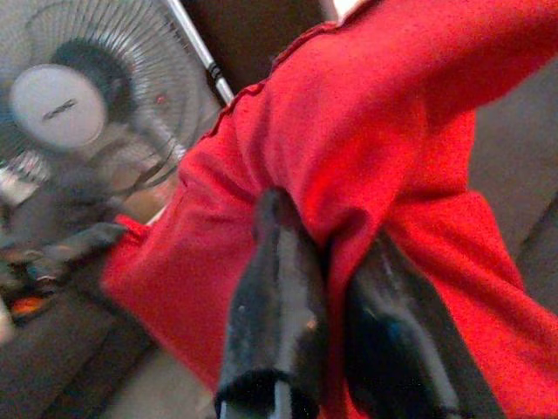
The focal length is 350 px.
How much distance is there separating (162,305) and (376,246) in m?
0.105

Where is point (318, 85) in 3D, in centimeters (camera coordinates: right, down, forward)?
(0.8, -2.3, 6.8)

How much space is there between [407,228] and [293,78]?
5.2 cm

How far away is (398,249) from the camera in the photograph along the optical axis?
65 millimetres

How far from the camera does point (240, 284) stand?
0.064 meters

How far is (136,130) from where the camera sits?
0.476m

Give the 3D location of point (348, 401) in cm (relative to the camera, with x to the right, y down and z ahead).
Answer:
(1.3, 3.7, 6.7)

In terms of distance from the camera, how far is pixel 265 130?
0.297 feet

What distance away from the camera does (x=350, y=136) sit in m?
0.064

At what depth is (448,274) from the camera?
9.6 cm

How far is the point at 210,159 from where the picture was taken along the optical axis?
11.8 centimetres

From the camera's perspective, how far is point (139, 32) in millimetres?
445

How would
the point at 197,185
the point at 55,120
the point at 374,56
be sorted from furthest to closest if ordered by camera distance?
the point at 55,120 → the point at 197,185 → the point at 374,56

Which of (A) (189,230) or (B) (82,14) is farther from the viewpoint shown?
(B) (82,14)

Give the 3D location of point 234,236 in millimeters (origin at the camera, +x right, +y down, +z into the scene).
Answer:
(-15, 10, 120)

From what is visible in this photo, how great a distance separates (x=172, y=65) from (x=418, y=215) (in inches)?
17.67

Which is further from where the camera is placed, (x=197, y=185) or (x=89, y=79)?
(x=89, y=79)

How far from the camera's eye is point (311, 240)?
6.8 cm

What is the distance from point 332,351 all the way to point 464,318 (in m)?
0.046

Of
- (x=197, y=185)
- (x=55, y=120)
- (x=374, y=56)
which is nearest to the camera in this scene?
(x=374, y=56)

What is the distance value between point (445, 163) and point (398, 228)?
2.7 cm
